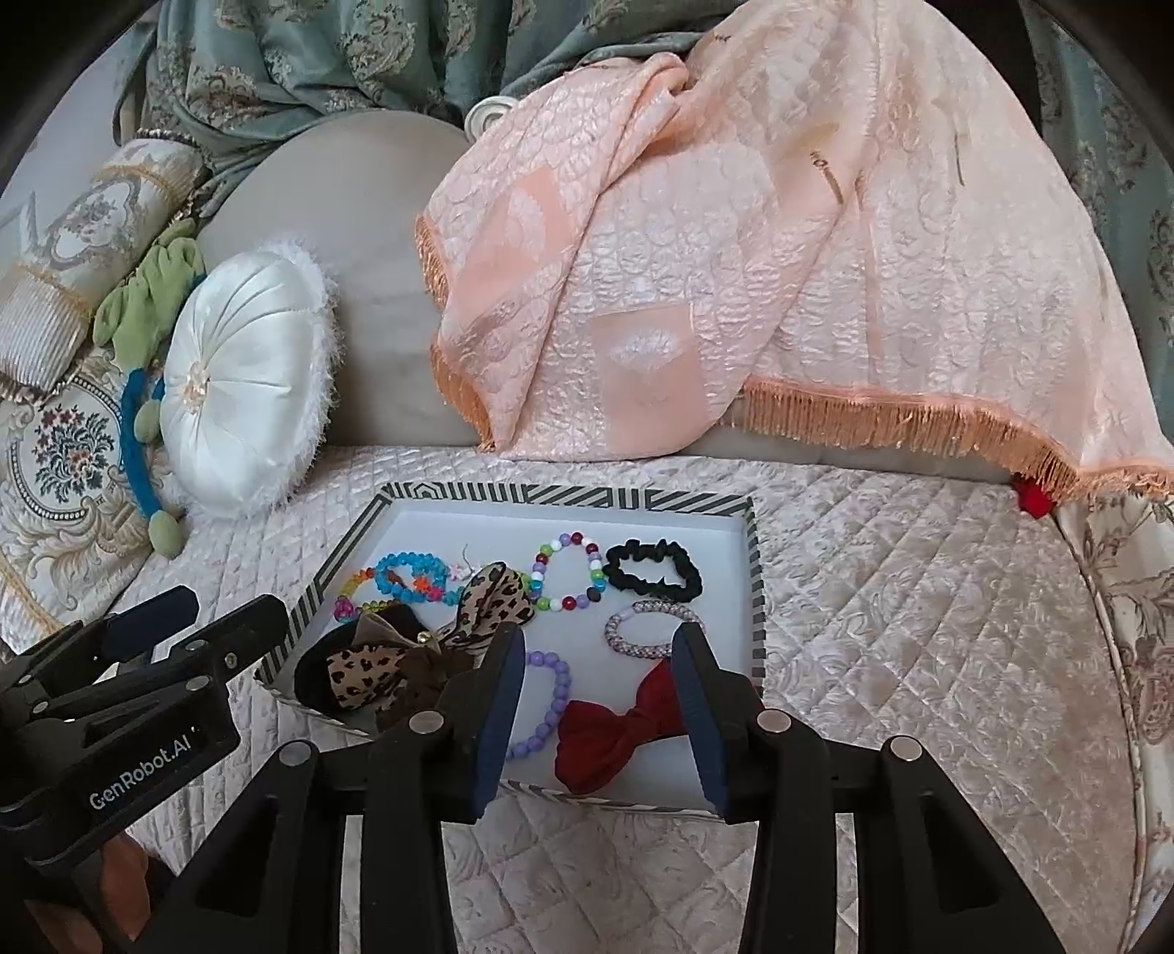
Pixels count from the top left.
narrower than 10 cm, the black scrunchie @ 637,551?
Yes.
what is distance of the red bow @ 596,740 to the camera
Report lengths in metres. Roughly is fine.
About 0.22 m.
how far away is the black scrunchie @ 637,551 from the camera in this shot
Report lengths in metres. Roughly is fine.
About 0.33 m.
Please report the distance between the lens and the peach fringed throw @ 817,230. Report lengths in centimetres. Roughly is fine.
About 28 cm.
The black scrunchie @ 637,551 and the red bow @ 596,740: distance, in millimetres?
About 151 mm.
